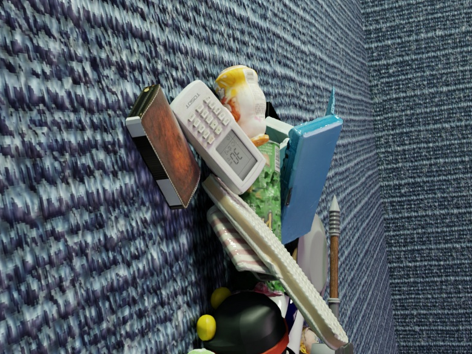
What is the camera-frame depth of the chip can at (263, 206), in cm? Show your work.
Edge pixels: (268, 141), (272, 291)
True span parallel to the image plane: about 21.3 cm
Apparent span = sqrt((272 - 268)^2 + (291 - 141)^2) = 150 px
Focal length: about 560 px
Distance from the camera = focal length * true span / apparent span = 560 * 21.3 / 150 = 79.5 cm
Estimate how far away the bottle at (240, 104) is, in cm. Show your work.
Edge pixels: (228, 66), (264, 142)
True span parallel to the image plane: about 11.5 cm
Apparent span = sqrt((264 - 228)^2 + (142 - 66)^2) = 84 px
Distance from the camera = focal length * true span / apparent span = 560 * 11.5 / 84 = 76.7 cm
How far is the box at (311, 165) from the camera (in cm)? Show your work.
Edge pixels: (331, 89), (285, 243)
True span parallel to the image plane: about 25.7 cm
Apparent span = sqrt((331 - 285)^2 + (243 - 89)^2) = 161 px
Distance from the camera = focal length * true span / apparent span = 560 * 25.7 / 161 = 89.4 cm
